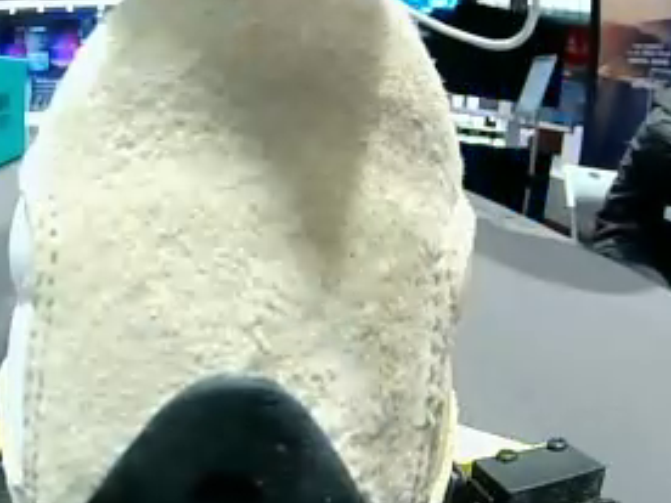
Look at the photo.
Depth of pixel (628,176) minus depth of pixel (601,290)? Measure in m. Digits only.
1.021

How far is pixel (562,414) from where the picture was taken? Measure in m. Digits only.
0.187

Need depth of pixel (492,190) from the camera. Measure in m. Digits only.
2.666

